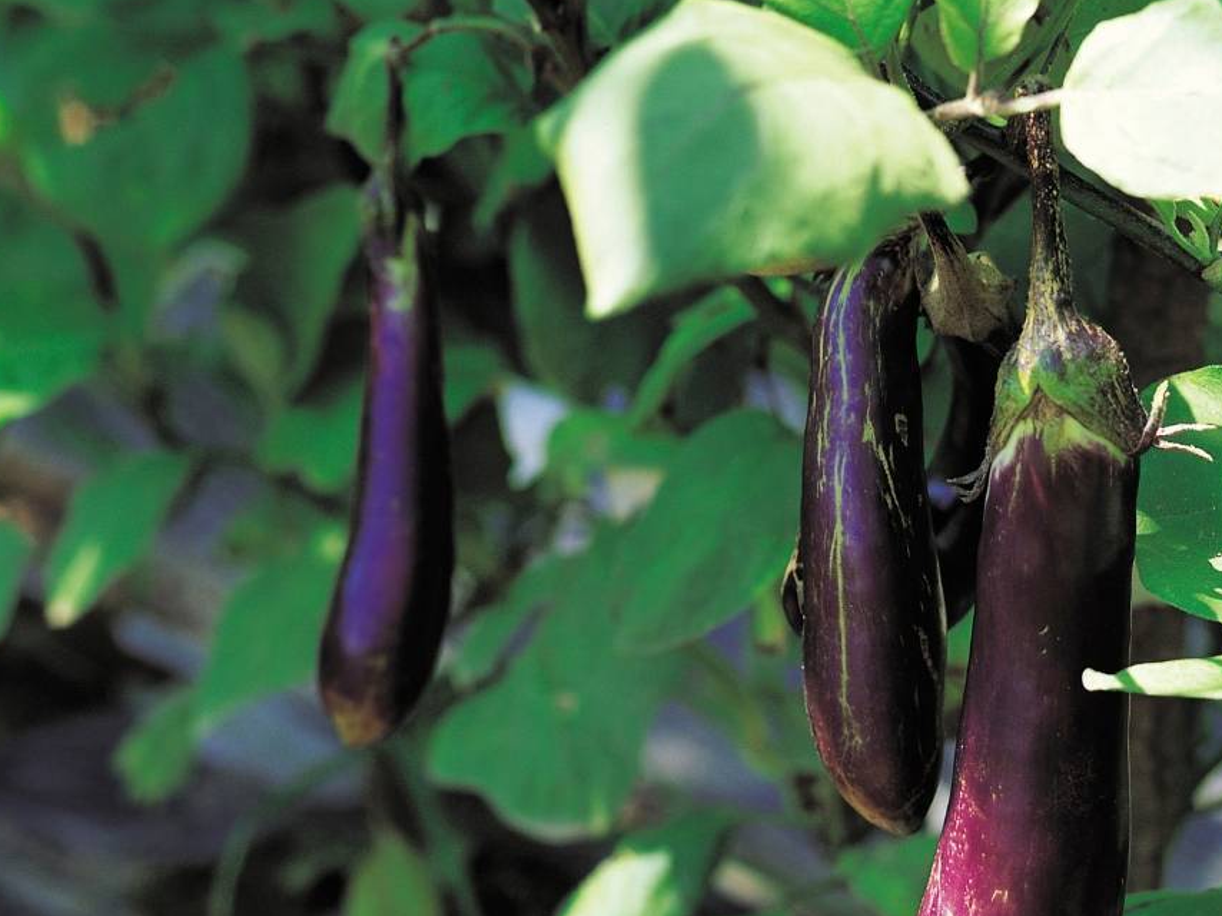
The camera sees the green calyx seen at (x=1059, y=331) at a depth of 56.5 cm.
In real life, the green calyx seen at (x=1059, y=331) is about 6.5 cm long.
